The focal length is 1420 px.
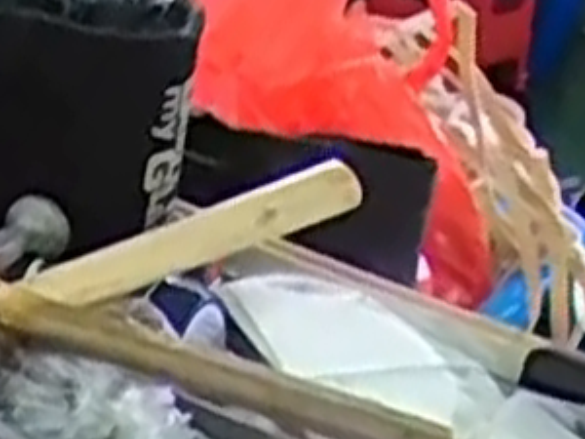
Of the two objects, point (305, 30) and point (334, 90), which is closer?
point (334, 90)

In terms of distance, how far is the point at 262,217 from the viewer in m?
0.638

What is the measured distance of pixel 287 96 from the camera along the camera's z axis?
40.88 inches

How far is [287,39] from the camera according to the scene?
1.143 metres

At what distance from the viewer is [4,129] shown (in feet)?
2.044

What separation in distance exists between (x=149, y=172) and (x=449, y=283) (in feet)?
1.409

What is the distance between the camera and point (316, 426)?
21.97 inches

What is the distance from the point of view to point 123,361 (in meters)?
0.558

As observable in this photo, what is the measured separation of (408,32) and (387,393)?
1.594ft

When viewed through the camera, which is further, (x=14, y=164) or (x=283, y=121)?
(x=283, y=121)

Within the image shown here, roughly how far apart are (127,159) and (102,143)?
0.069 ft

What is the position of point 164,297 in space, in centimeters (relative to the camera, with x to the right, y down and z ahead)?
(-5.7, 3.5, 63.4)

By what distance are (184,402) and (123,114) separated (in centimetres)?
13.9

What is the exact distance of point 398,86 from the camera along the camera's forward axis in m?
1.003

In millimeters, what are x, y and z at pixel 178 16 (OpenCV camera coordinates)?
(-51, -91, 644)

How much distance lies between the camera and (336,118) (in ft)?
3.267

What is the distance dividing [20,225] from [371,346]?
16.7 cm

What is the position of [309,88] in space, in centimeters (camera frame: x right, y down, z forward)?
(1.2, -9.4, 103.1)

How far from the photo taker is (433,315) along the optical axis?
0.664m

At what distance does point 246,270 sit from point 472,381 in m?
0.125

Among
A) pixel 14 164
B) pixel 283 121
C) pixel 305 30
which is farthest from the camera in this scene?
pixel 305 30

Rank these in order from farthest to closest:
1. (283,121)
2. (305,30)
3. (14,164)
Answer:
(305,30), (283,121), (14,164)
